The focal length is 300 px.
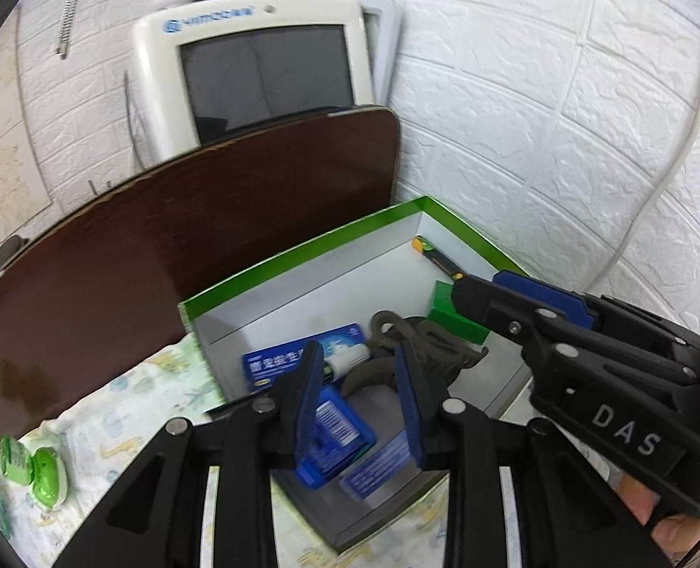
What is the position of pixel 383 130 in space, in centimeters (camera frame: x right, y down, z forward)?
(3.0, -14.4, 24.8)

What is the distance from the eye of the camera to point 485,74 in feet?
0.62

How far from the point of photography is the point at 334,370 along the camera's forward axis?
0.654 ft

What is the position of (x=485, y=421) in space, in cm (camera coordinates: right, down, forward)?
(3.6, 3.8, 6.8)

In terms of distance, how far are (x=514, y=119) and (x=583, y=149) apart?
0.07 metres

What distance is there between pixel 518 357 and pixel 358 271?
19.7cm

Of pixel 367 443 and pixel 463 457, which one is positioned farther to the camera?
pixel 367 443

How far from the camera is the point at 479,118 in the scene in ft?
0.72

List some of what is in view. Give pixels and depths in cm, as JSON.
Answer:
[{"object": "blue box", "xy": [285, 362], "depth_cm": 23.1}, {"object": "white monitor", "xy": [247, 73], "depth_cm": 17.9}]

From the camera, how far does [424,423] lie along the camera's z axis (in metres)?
0.07

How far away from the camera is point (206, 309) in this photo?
0.721ft

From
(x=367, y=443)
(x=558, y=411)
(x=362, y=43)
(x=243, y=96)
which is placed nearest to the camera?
(x=558, y=411)

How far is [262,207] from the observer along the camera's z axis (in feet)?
0.72

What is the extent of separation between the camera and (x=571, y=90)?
0.459ft

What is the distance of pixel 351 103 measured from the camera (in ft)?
0.84

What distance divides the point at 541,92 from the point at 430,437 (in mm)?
252

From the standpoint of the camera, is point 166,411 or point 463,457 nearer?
point 463,457

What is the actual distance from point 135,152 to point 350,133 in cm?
57.5
